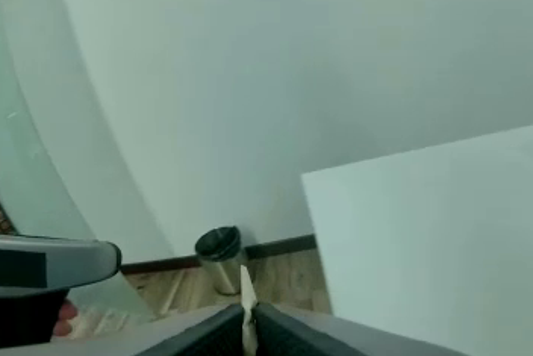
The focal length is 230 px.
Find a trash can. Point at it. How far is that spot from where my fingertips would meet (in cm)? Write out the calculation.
Where the fingertips would meet: at (238, 297), depth ≈ 10.7 cm
Trash can: at (223, 256), depth ≈ 104.1 cm
Forward = object depth - fingertip depth = 104.1 - 10.7 = 93.4 cm
Right of the fingertips ≈ -13.1 cm
Down from the fingertips ≈ 26.0 cm
Total distance = √(forward² + right² + down²) = √(93.4² + (-13.1)² + 26.0²) = 97.8 cm
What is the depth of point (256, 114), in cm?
100.2
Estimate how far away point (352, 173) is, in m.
0.356
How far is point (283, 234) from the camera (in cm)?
127.2
